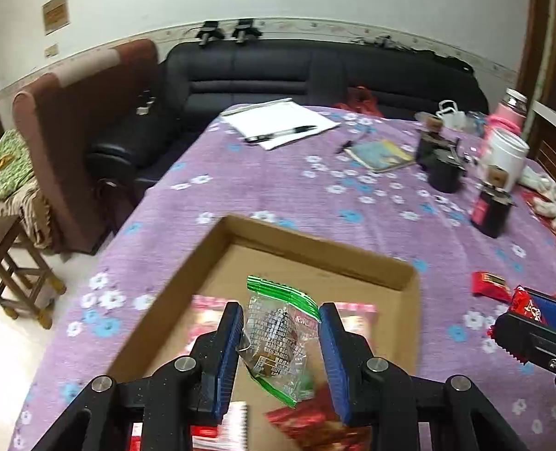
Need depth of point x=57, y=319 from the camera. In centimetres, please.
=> 97.5 cm
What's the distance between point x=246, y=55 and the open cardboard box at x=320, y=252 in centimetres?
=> 134.0 cm
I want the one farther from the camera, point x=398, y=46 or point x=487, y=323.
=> Point x=398, y=46
